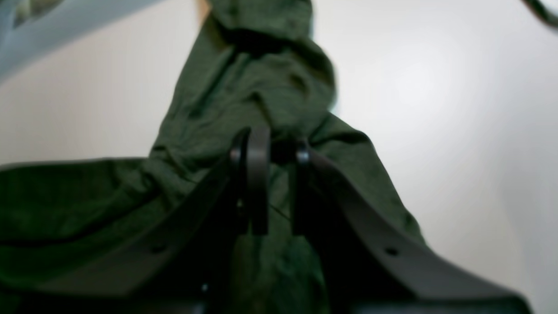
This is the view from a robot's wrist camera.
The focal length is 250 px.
Less than 20 cm between the lens and the spot at 49,97?
a: No
b: Yes
a
How much distance separates the camera from the spot at 456,31?
a: 8.0 cm
b: 12.8 cm
c: 20.7 cm
d: 5.0 cm
c
What depth does the camera see the spot at 475,118 at?
a: 45.1 cm
b: 18.6 cm
c: 11.9 cm
d: 28.9 cm
b
Along the viewing direction, how far away is the spot at 49,46?
a: 43.1 cm
b: 28.1 cm
c: 65.9 cm
b
Would you say the spot at 1,11 lies more than 20 cm from where the camera is?
a: Yes
b: No
a
The spot at 470,32 is how far from the camera?
a: 20.4 cm
b: 35.8 cm
a
What distance is the spot at 556,147 from the camera at?
a: 25.7 cm
b: 38.5 cm
c: 17.2 cm
c
